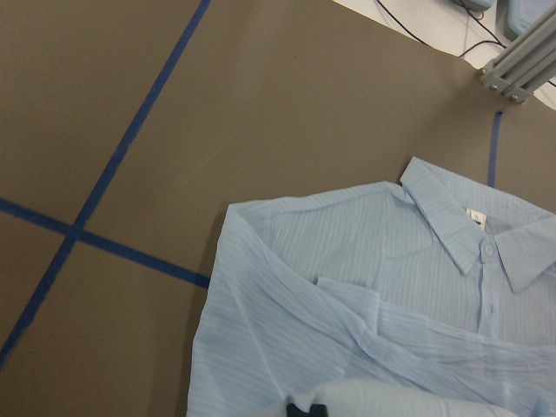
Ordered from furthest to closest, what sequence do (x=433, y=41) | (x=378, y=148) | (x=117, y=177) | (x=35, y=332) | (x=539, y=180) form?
(x=433, y=41) → (x=539, y=180) → (x=378, y=148) → (x=117, y=177) → (x=35, y=332)

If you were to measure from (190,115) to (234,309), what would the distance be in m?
0.200

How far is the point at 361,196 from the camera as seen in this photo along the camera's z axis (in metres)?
0.431

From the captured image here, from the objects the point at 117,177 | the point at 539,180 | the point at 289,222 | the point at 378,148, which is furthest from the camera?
the point at 539,180

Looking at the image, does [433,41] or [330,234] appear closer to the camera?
[330,234]

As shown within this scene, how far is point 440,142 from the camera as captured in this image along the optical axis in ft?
1.610

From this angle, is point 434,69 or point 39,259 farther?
point 434,69

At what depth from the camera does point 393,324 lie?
0.386 metres

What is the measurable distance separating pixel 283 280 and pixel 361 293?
0.078m

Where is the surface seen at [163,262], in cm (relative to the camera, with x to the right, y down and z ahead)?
(-10.0, 4.5, 35.2)

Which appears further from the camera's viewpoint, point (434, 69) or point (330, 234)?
point (434, 69)

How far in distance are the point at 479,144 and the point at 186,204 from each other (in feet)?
1.215

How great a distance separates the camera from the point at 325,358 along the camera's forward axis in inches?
14.08

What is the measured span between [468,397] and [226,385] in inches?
9.05

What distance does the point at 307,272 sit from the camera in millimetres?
383

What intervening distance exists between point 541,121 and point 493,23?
33.8cm

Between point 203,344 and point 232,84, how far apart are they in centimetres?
26.9

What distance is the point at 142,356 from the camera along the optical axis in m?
0.321

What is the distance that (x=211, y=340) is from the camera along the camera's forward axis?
33.8 cm

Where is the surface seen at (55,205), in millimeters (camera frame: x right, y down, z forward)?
(-190, -5, 344)

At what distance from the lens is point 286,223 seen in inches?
15.61

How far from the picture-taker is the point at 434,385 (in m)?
0.375

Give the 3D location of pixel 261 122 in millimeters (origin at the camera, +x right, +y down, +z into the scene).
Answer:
(-18, -95, 432)
